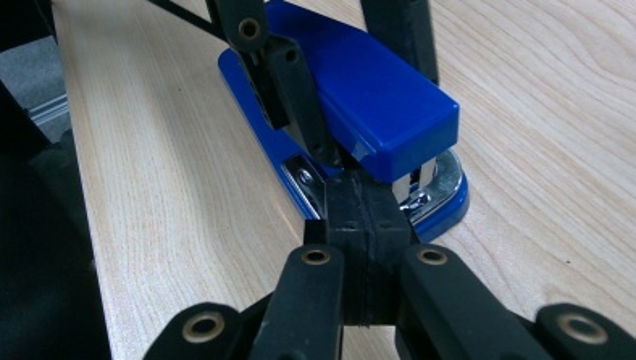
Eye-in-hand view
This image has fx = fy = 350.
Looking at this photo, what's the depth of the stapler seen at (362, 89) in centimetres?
The camera depth at the stapler seen at (362, 89) is 8.3 cm.
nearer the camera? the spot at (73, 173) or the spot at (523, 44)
In this photo, of the spot at (73, 173) and the spot at (523, 44), the one closer to the camera is the spot at (523, 44).
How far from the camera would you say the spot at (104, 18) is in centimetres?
The spot at (104, 18) appears at a camera distance of 23.4 cm.
